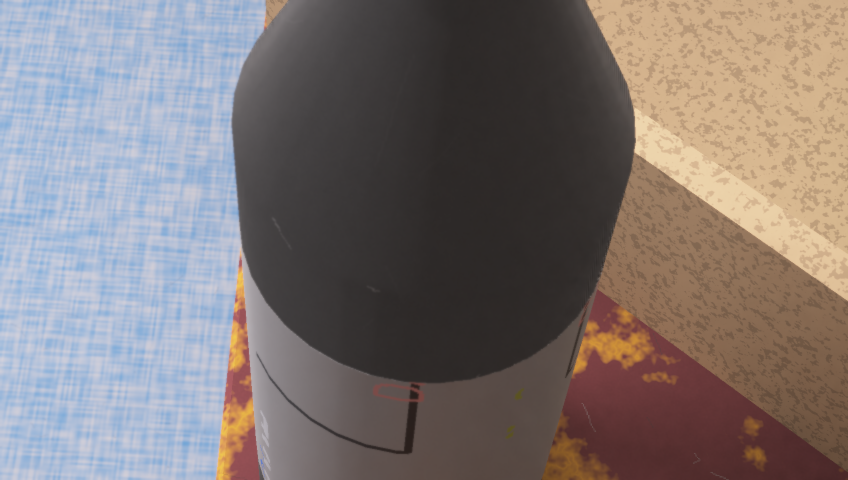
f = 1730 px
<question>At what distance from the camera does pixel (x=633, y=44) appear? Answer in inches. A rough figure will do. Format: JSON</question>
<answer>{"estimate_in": 22}</answer>
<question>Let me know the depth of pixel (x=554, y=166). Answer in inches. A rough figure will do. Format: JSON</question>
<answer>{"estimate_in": 12}</answer>
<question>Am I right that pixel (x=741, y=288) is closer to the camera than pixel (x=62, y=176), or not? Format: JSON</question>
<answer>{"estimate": true}</answer>
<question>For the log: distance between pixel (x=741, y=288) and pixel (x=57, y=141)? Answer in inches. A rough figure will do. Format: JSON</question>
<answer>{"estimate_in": 44}</answer>
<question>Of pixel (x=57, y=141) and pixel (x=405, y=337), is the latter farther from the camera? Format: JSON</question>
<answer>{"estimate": false}</answer>
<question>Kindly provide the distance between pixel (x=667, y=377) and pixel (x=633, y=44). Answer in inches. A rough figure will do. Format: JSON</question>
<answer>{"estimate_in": 5}</answer>
